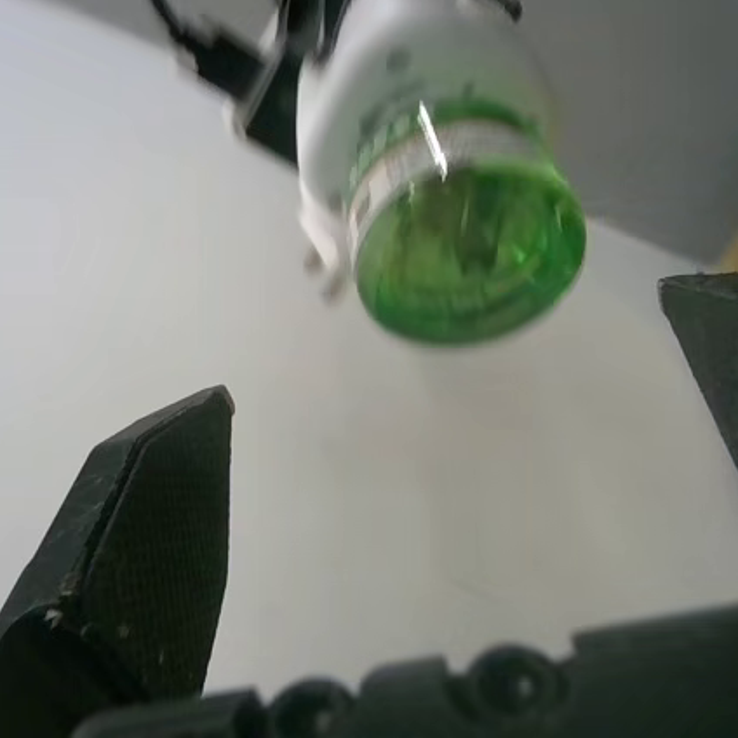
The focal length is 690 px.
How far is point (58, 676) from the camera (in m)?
0.065
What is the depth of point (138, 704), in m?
0.069
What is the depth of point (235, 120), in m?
0.252
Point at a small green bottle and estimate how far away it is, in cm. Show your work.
Pixel: (469, 281)
Edges: (445, 101), (484, 339)
Apparent span = √((484 - 445)² + (339 - 101)²) = 241 px
Physical span ≈ 5.2 cm
Depth = focal length × physical span / apparent span = 690 × 5.2 / 241 = 14.9 cm
